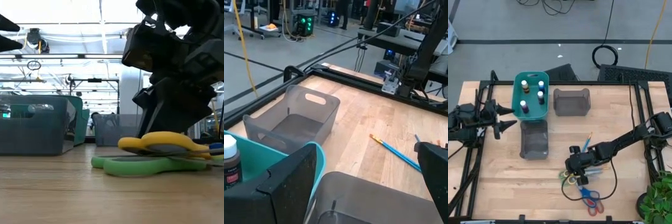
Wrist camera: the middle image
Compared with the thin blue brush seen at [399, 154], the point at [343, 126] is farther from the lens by 7 centimetres.
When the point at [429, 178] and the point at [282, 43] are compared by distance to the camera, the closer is the point at [429, 178].
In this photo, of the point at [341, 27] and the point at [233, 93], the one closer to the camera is the point at [233, 93].
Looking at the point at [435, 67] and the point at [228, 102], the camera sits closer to the point at [435, 67].
